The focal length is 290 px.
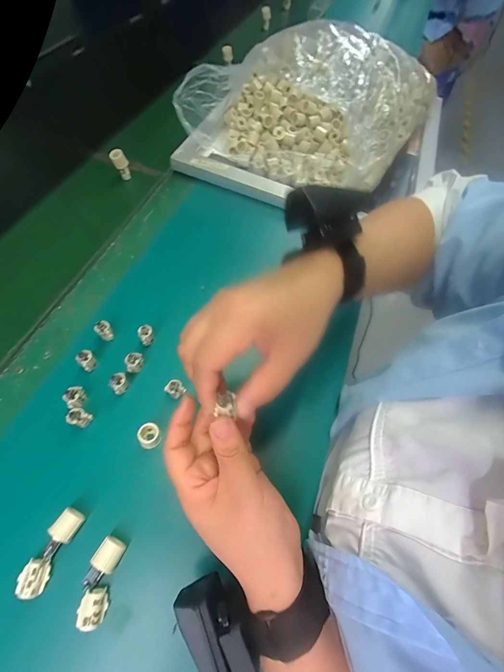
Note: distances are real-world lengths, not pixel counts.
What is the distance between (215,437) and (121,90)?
0.746 meters

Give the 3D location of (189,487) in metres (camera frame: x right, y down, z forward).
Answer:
(-0.043, 0.104, 0.202)

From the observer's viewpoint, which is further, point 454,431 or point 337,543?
point 337,543

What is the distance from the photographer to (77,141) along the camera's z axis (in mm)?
515

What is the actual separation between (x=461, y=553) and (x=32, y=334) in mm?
421

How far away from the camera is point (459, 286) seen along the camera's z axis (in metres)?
0.246

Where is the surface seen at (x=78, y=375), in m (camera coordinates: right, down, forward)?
(-0.192, 0.043, 0.327)

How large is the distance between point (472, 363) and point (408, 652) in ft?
0.509

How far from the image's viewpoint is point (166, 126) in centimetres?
65.8

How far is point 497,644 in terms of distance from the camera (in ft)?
0.405

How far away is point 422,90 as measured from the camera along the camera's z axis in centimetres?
52.6

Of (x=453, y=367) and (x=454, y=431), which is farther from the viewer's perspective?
(x=453, y=367)

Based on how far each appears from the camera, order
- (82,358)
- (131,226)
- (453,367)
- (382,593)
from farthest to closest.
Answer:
(131,226)
(82,358)
(453,367)
(382,593)

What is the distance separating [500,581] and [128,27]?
4.035ft

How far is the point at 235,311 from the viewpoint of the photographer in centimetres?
18.1

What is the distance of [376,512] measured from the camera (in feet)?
0.595

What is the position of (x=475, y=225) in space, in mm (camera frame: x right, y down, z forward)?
(181, -90, 239)

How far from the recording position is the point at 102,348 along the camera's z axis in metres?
0.340

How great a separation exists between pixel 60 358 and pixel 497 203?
44.2 cm

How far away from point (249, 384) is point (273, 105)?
22.01 inches

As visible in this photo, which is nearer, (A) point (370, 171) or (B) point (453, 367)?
(B) point (453, 367)

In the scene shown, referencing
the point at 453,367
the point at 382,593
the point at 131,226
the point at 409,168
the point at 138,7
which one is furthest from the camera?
the point at 138,7

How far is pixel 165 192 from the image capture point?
467mm
